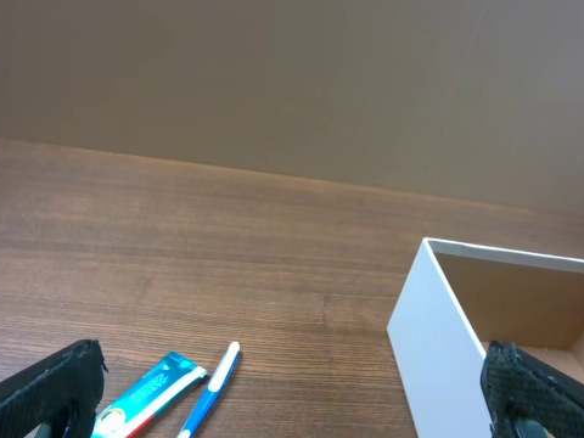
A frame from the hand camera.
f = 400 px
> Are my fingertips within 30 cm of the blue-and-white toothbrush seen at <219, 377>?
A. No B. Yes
B.
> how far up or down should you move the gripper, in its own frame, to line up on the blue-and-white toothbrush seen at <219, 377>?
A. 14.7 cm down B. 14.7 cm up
A.
